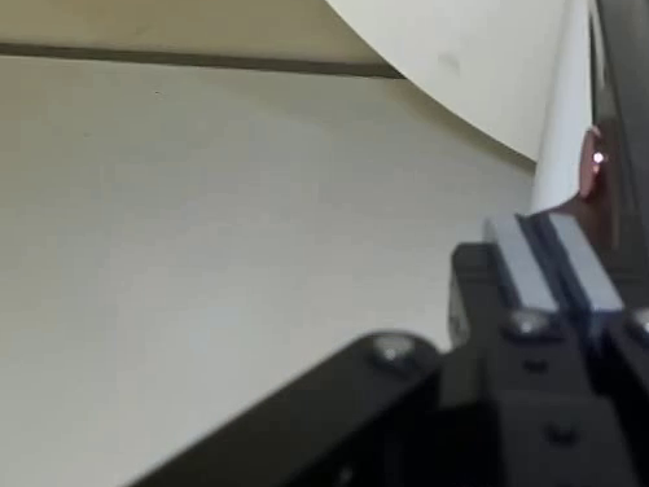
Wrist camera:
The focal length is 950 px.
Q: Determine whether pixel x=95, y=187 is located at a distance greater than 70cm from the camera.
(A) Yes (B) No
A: A
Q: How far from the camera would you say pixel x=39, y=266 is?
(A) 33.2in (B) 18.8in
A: A
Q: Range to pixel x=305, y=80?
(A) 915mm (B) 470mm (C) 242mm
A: A
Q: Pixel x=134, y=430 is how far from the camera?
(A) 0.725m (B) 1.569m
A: A
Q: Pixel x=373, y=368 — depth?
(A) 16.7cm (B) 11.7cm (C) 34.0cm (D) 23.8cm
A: B
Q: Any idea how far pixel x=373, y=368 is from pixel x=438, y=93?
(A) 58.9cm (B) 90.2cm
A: A
